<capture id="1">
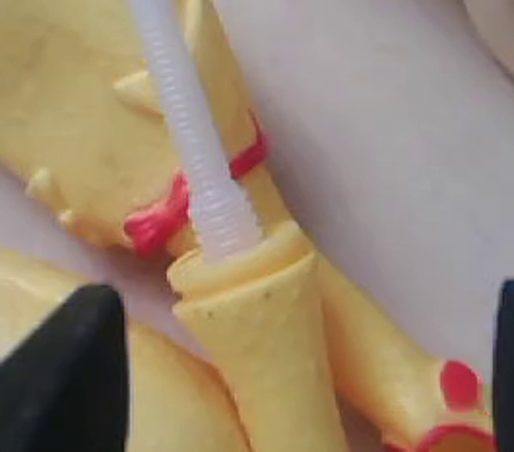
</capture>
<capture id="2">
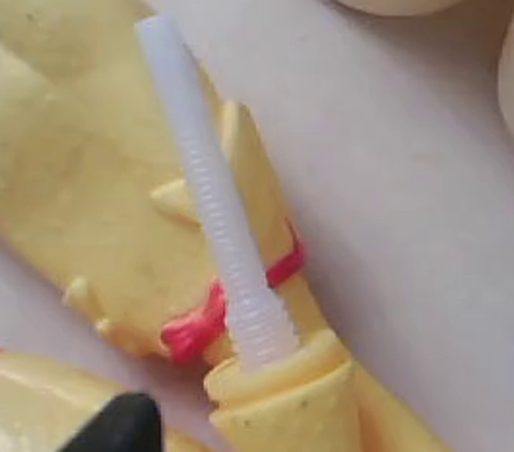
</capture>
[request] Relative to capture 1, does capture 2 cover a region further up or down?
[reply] up
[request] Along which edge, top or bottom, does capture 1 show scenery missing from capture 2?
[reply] bottom
